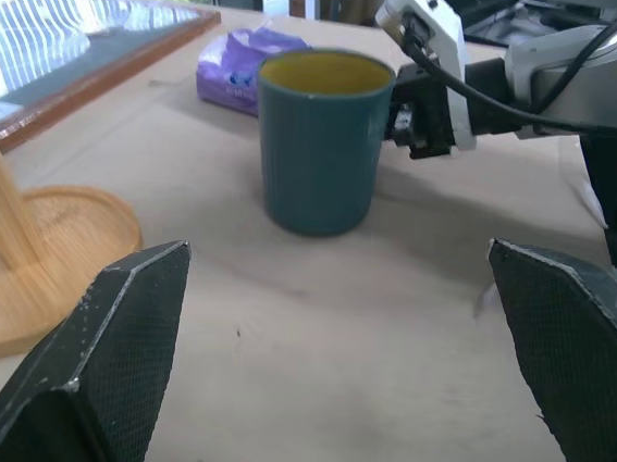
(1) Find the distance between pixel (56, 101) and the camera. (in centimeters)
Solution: 36.9
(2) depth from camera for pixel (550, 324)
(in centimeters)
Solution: 7.8
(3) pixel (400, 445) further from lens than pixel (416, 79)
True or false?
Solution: false
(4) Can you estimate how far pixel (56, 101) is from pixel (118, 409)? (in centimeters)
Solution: 38.7
